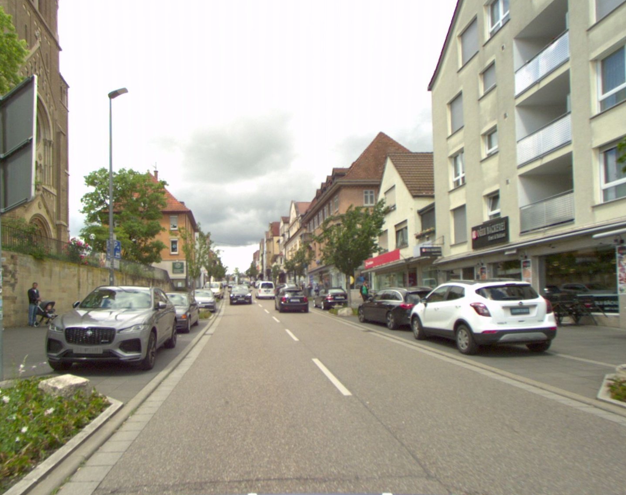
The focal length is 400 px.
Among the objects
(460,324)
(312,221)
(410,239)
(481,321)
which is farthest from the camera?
(312,221)

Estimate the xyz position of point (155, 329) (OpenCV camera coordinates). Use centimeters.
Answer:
(-323, 165, 758)

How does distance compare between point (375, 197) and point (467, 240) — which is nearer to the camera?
point (467, 240)

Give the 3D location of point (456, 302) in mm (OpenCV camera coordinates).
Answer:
(3195, 1323, 9736)

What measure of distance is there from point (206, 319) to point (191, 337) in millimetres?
5929

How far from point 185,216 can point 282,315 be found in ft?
118

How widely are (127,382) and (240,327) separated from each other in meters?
9.71

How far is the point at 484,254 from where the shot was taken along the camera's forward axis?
62.0ft

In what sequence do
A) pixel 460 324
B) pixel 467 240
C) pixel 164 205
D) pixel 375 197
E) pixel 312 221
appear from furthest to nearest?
1. pixel 312 221
2. pixel 164 205
3. pixel 375 197
4. pixel 467 240
5. pixel 460 324

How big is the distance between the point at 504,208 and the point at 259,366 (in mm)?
13864

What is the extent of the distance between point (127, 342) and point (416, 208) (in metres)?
21.8

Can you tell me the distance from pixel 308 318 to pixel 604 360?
1148 centimetres

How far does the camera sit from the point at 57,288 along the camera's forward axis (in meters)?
16.3

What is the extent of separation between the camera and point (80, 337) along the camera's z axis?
6.27 meters

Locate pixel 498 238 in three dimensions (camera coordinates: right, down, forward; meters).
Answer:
(7.44, -0.26, 18.10)

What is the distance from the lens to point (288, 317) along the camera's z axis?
18.9 m

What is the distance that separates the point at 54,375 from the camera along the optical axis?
6.54 m

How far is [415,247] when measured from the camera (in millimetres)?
25834

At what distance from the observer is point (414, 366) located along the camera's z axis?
8051 mm

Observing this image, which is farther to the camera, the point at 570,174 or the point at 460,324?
the point at 570,174

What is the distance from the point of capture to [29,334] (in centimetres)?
1208

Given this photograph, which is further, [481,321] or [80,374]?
[481,321]

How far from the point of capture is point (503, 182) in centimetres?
1809
